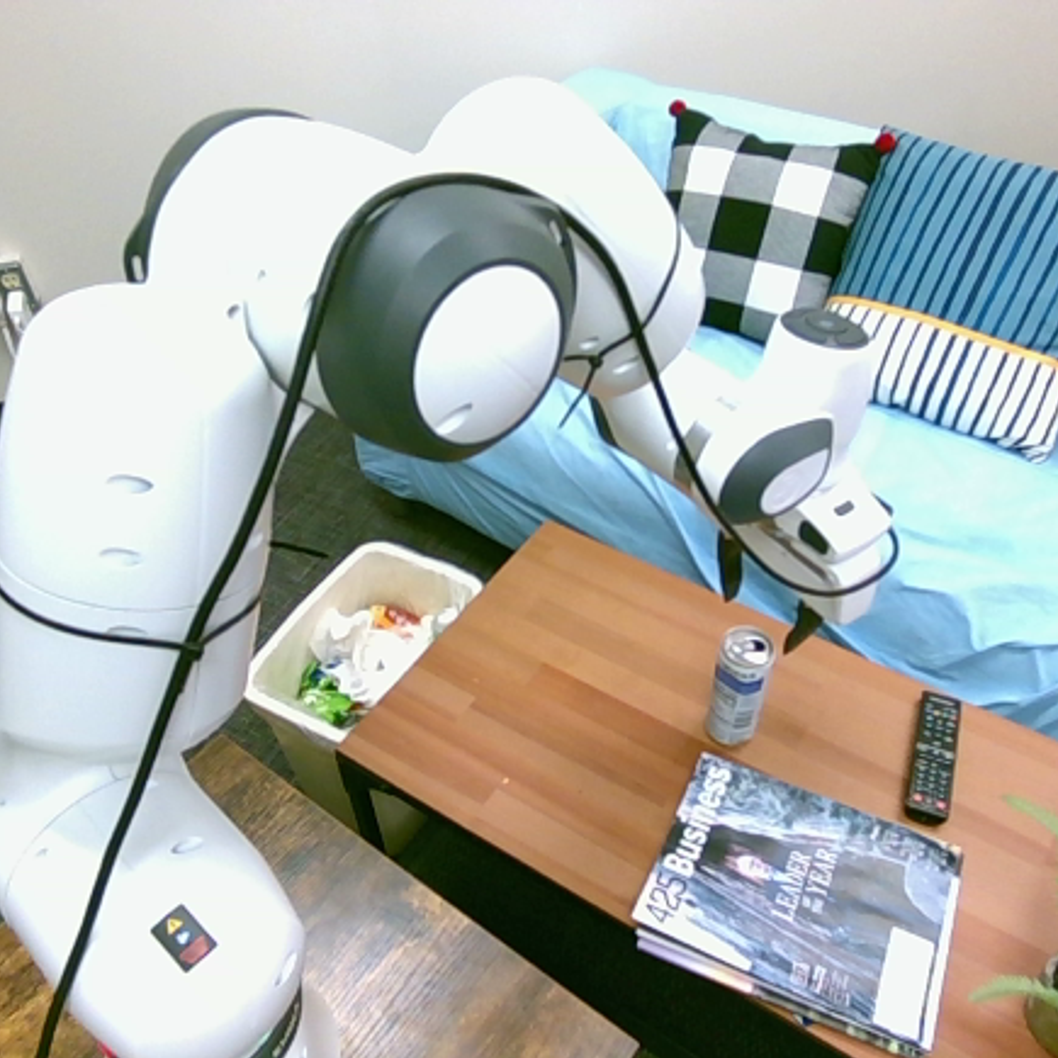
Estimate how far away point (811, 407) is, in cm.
70.4
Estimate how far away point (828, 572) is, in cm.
82.1
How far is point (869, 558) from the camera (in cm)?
80.0
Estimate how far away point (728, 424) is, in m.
0.694
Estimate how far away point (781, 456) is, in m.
0.686
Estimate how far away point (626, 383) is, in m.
0.534
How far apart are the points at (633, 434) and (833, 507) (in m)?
0.181
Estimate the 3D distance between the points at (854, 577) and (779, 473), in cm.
15.8
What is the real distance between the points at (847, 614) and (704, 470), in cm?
21.5
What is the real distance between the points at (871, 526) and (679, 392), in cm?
20.3
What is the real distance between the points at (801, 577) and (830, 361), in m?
0.222
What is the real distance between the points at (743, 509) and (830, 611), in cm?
18.5
